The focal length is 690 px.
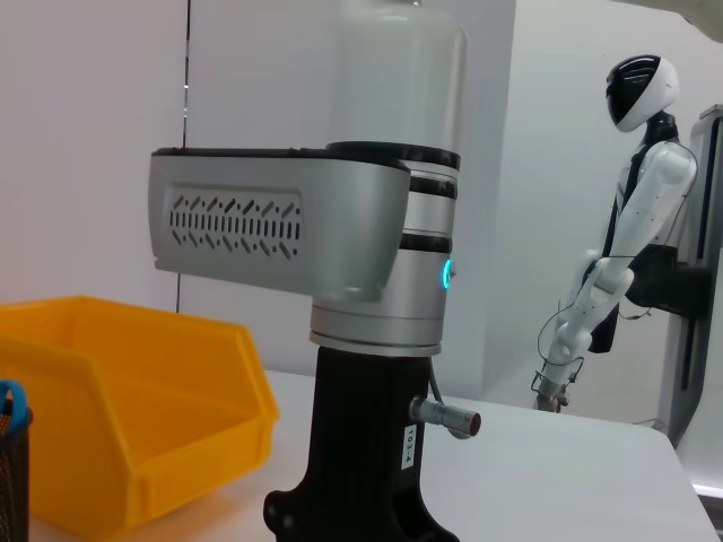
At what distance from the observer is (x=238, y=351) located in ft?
1.643

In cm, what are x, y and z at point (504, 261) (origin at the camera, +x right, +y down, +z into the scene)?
(50.5, -4.4, 232.3)

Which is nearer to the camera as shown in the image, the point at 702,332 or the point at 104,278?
the point at 104,278

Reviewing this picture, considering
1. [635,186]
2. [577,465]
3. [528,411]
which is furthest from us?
[635,186]

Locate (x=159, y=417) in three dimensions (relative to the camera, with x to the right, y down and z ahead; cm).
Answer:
(-15.1, 11.1, 53.6)

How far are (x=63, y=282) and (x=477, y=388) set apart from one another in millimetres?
462

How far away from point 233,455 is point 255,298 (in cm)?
42.2

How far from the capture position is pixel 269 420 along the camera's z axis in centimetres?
49.2

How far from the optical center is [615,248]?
1.804 meters

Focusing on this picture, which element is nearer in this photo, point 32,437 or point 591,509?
point 32,437

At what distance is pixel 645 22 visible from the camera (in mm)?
2160

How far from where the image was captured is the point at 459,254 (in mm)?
802

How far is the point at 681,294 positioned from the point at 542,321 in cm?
50.6

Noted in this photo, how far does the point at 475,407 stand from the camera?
2.476 feet

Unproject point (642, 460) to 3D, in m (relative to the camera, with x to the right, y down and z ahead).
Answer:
(0.262, 0.170, 0.633)

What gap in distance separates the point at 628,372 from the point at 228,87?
185.9 cm

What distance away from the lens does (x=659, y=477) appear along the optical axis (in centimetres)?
59.5

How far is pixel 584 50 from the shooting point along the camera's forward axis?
2.200 metres

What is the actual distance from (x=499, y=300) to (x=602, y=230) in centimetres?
39.9

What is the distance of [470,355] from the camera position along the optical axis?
2.628 ft

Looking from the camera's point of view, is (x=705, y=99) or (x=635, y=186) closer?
(x=635, y=186)

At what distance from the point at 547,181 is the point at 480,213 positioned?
1.557 meters

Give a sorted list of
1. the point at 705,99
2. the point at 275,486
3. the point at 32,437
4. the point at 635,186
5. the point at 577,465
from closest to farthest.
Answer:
the point at 32,437 < the point at 275,486 < the point at 577,465 < the point at 635,186 < the point at 705,99
